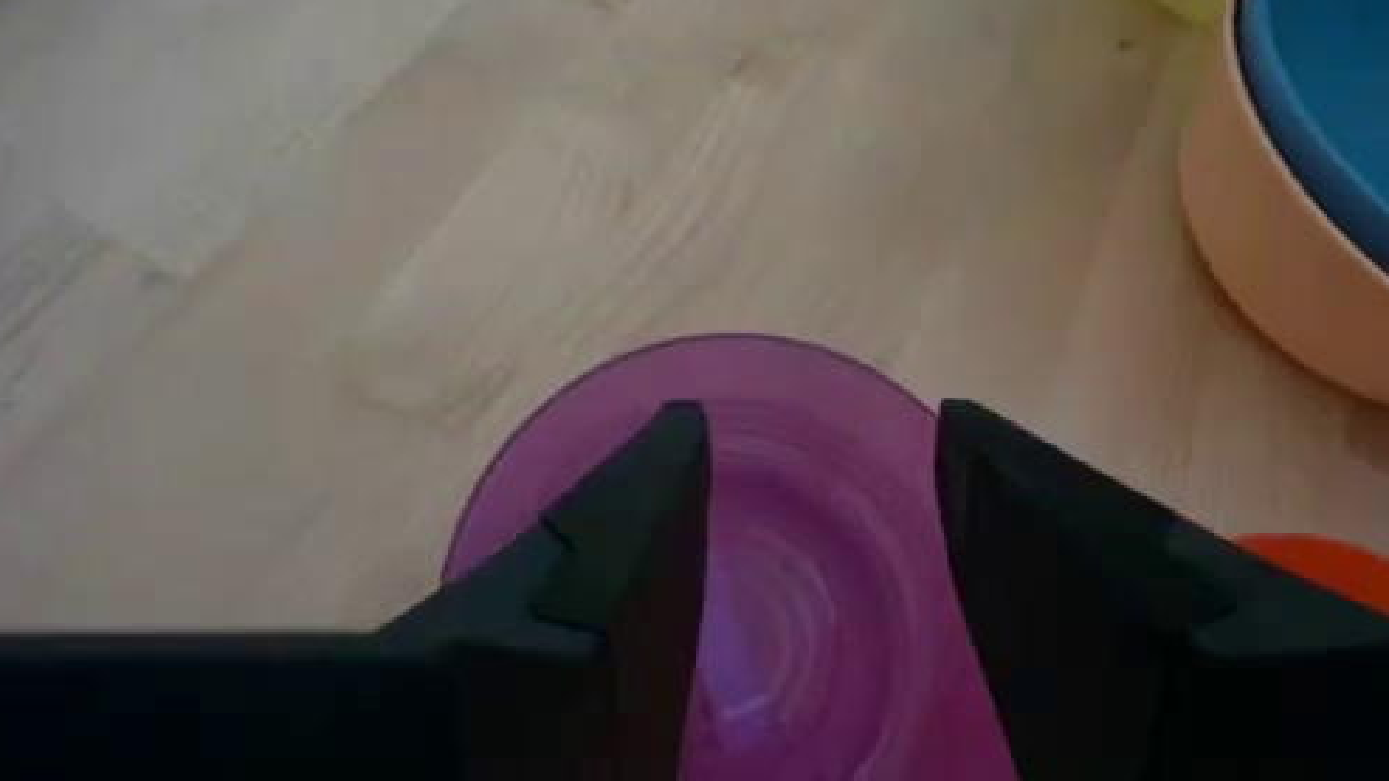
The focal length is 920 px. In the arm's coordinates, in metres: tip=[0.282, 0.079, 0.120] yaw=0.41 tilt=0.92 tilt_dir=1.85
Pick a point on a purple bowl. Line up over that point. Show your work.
Purple bowl: at (770, 587)
Spot straight below the gripper: (706, 645)
Offset right in the image ≈ 0.015 m
Offset up in the image ≈ 0.013 m
Image right, in the arm's axes = (cos(yaw), sin(yaw)) = (cos(0.41), sin(0.41)) = (0.917, 0.399)
Image up, in the arm's axes = (-sin(yaw), cos(yaw)) = (-0.399, 0.917)
Move = offset right × image right + offset up × image up = 0.015 × (0.917, 0.399) + 0.013 × (-0.399, 0.917) = (0.009, 0.018) m
New position = tip + move = (0.282, 0.079) + (0.009, 0.018) = (0.291, 0.097) m
Length of the move = √(0.009² + 0.018²) = 0.02012 m
Lined up before the move (within 0.02 m)? 0.02012 ≥ 0.02, so no
